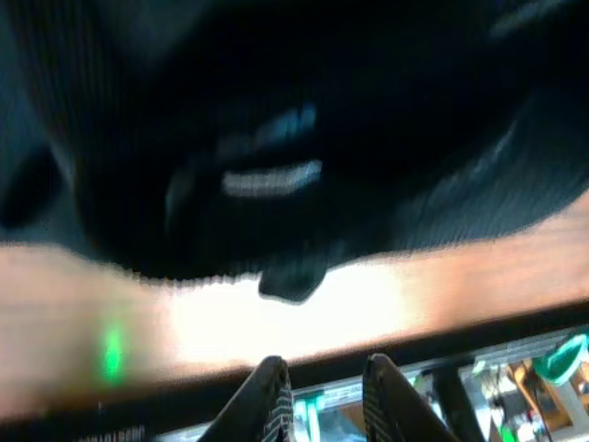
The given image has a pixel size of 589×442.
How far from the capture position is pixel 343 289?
24.2 cm

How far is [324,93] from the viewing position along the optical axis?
129 millimetres

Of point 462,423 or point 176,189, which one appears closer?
point 176,189

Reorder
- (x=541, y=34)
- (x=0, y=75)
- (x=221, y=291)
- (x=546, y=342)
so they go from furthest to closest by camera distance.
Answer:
1. (x=546, y=342)
2. (x=221, y=291)
3. (x=541, y=34)
4. (x=0, y=75)

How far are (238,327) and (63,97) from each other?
0.169m

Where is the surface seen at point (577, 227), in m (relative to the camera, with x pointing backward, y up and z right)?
(-0.239, -0.003, 0.164)

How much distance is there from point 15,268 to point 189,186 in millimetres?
82

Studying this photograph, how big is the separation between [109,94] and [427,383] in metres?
0.318

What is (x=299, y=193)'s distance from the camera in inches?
5.97

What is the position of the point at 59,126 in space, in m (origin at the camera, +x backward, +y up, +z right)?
(-0.118, 0.025, -0.061)

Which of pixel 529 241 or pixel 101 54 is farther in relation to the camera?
pixel 529 241

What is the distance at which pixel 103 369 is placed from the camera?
0.848 ft

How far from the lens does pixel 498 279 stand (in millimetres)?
276

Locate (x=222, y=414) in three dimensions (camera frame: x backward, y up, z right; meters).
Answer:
(-0.067, -0.030, -0.011)

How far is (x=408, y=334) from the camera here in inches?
12.63

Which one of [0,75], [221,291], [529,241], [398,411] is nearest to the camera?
[398,411]

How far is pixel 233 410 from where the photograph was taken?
68 mm

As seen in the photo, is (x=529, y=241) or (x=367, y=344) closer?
(x=529, y=241)

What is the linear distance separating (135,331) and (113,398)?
0.326 ft

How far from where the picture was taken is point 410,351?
330mm

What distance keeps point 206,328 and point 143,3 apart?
0.181m

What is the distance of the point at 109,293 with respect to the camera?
0.199 m
